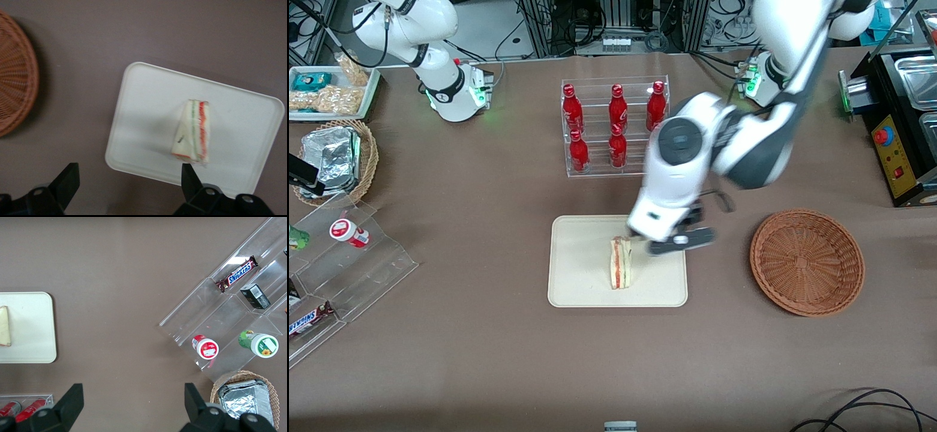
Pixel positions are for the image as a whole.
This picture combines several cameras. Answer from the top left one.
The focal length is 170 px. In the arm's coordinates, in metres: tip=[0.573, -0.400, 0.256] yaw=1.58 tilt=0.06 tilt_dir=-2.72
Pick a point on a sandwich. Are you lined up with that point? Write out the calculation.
Sandwich: at (193, 132)
Spot straight below the gripper: (141, 119)
Offset right in the image ≈ 0.109 m
Offset up in the image ≈ -0.018 m
Image right, in the arm's axes = (cos(yaw), sin(yaw)) = (cos(1.58), sin(1.58)) = (-0.009, 1.000)
Image up, in the arm's axes = (-sin(yaw), cos(yaw)) = (-1.000, -0.009)
Move = offset right · image right + offset up · image up = 0.109 · (-0.009, 1.000) + (-0.018) · (-1.000, -0.009) = (0.017, 0.109) m
Goal = tip + move = (0.573, -0.400) + (0.017, 0.109) = (0.590, -0.291) m
Distance to move = √(0.017² + 0.109²) = 0.110 m
Lined up (within 0.02 m)? 0.110 ≥ 0.02, so no
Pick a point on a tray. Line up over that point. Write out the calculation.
Tray: at (148, 103)
Spot straight below the gripper: (141, 119)
Offset right in the image ≈ 0.016 m
Offset up in the image ≈ 0.039 m
Image right, in the arm's axes = (cos(yaw), sin(yaw)) = (cos(1.58), sin(1.58)) = (-0.009, 1.000)
Image up, in the arm's axes = (-sin(yaw), cos(yaw)) = (-1.000, -0.009)
Move = offset right · image right + offset up · image up = 0.016 · (-0.009, 1.000) + 0.039 · (-1.000, -0.009) = (-0.039, 0.016) m
Goal = tip + move = (0.573, -0.400) + (-0.039, 0.016) = (0.534, -0.384) m
Distance to move = √((-0.039)² + 0.016²) = 0.042 m
Already lined up (within 0.02 m)? 0.042 ≥ 0.02, so no
